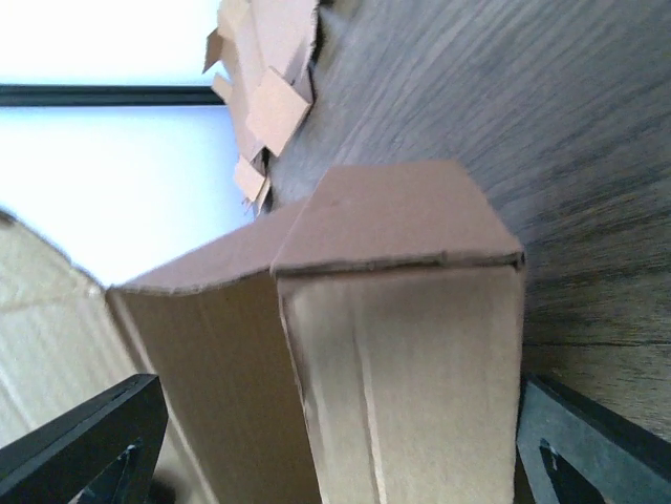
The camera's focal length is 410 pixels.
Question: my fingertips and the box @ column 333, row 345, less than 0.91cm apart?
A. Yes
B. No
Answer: B.

